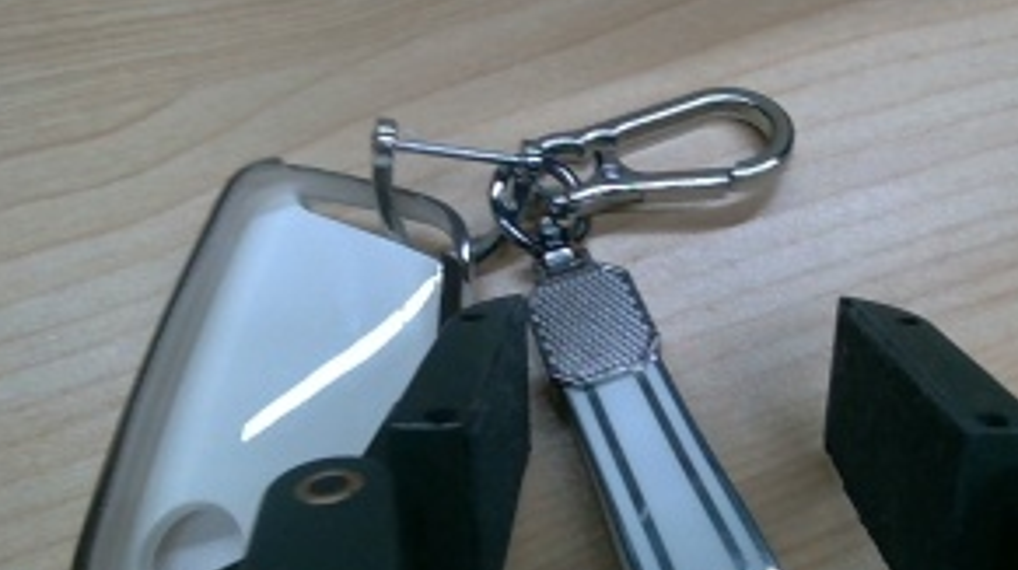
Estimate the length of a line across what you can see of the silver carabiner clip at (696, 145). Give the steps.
Physical size ~ 3.7 cm
Edge pixels: (582, 180), (790, 118)
Size in pixels = sqrt((790 - 582)**2 + (180 - 118)**2) = 217 px
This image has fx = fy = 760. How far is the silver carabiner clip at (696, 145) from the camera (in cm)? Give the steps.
Depth = focal length * physical size / size in pixels = 760 * 3.7 / 217 = 13.0 cm
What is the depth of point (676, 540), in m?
0.09
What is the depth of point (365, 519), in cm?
6.3
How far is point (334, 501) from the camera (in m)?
0.07
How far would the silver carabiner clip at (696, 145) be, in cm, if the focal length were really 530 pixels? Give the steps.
Depth = focal length * physical size / size in pixels = 530 * 3.7 / 217 = 9.0 cm
